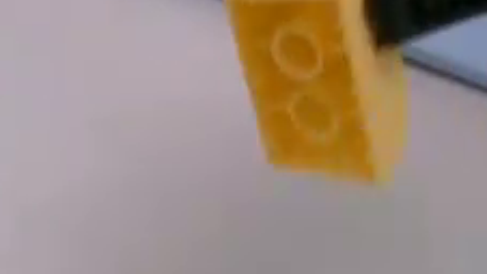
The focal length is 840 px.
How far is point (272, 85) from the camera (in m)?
0.19
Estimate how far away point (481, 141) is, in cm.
51.0
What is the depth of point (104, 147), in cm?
44.5
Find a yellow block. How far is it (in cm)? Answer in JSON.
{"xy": [317, 70], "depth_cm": 17.9}
